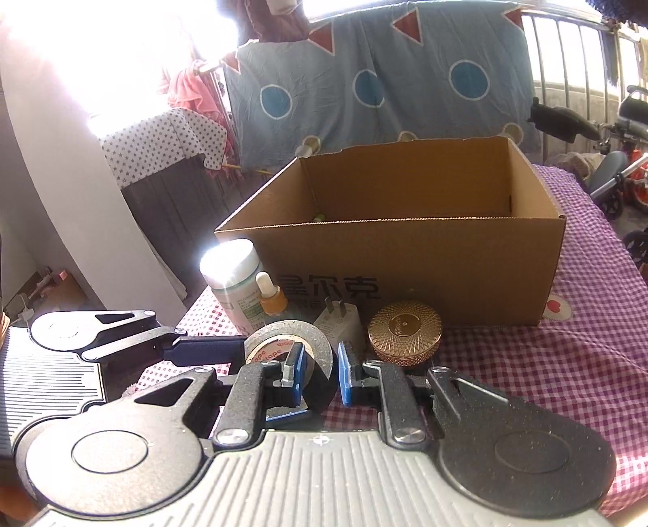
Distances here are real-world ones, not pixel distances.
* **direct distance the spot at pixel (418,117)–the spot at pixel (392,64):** 30.0 cm.
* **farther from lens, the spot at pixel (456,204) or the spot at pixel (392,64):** The spot at pixel (392,64).
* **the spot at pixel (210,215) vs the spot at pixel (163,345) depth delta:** 114.5 cm.
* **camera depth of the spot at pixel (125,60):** 122.7 cm.
